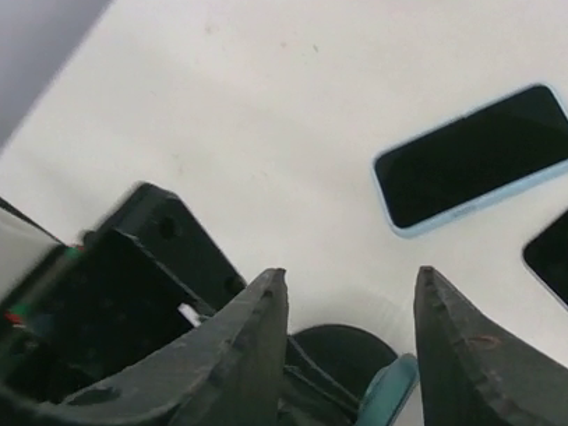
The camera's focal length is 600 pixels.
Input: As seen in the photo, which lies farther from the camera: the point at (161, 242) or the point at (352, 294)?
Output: The point at (352, 294) lies farther out.
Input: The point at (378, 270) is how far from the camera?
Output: 0.448 meters or so.
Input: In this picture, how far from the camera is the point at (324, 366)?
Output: Roughly 0.428 meters.
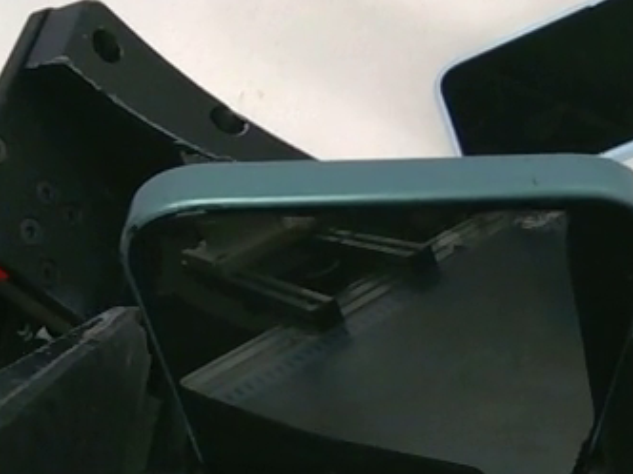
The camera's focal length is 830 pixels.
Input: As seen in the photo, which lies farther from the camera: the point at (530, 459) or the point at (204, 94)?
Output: The point at (204, 94) lies farther out.
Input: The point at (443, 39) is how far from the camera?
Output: 0.411 meters or so.
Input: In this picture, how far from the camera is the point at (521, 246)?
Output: Roughly 0.103 meters.
